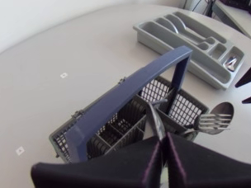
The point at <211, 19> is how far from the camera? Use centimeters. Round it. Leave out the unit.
87

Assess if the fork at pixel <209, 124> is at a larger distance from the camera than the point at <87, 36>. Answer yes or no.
No

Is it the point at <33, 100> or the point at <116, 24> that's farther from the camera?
point at <116, 24>

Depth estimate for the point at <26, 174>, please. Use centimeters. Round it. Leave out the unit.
31

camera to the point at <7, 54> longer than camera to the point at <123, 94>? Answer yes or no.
Yes

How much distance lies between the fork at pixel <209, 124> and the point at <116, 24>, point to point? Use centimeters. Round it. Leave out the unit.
59

